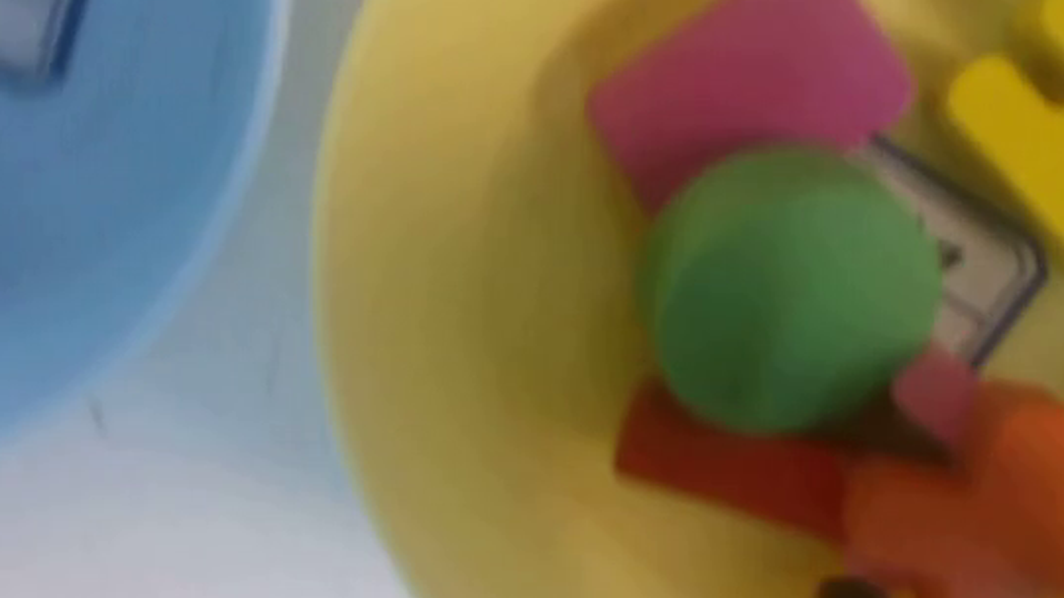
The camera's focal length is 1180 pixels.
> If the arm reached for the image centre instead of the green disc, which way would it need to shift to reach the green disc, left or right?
right
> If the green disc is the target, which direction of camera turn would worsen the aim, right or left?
left
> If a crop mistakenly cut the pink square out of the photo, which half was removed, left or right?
right
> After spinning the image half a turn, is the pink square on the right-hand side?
no
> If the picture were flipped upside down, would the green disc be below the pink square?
no
